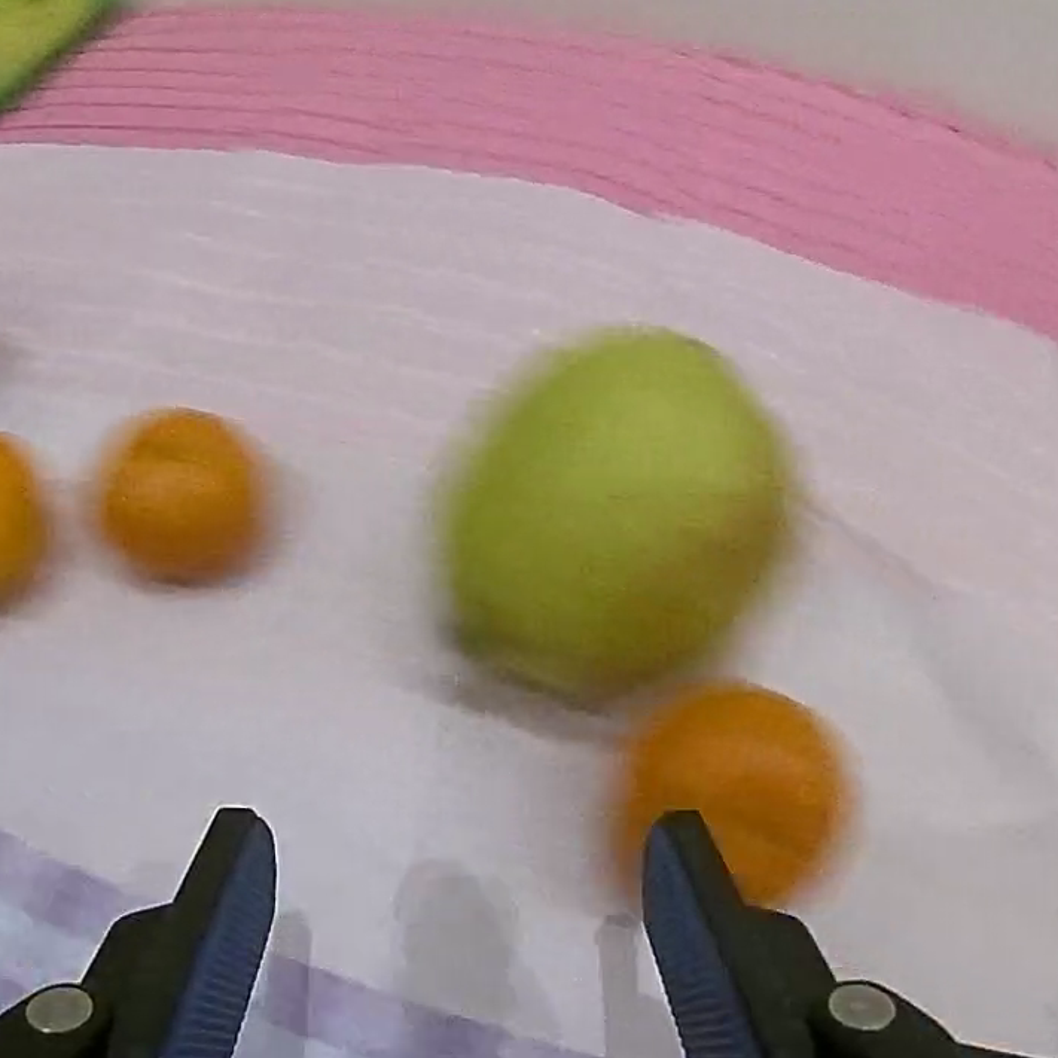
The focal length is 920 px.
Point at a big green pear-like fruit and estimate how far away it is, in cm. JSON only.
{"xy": [622, 491], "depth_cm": 14.1}
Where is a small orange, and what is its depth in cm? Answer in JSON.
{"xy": [738, 753], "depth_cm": 14.0}
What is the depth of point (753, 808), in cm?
13.7
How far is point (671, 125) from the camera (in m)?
0.311
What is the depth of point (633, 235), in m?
0.270
